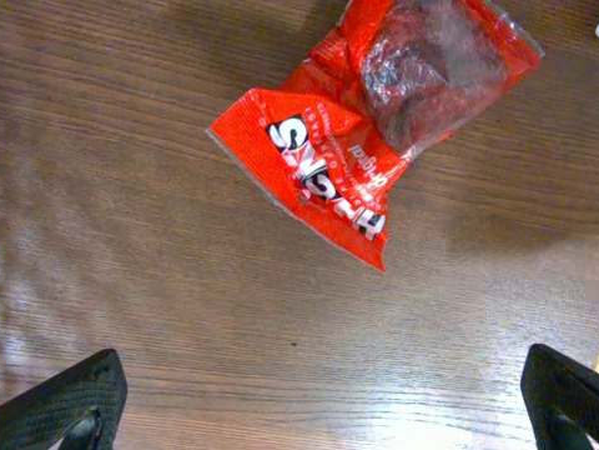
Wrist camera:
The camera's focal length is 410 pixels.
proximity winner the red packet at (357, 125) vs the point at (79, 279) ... the red packet at (357, 125)
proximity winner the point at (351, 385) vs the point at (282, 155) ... the point at (282, 155)
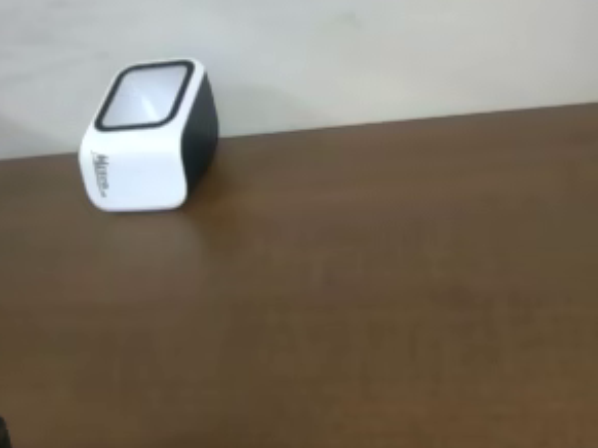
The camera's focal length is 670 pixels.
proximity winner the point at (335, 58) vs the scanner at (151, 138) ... the scanner at (151, 138)
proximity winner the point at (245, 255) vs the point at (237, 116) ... the point at (245, 255)
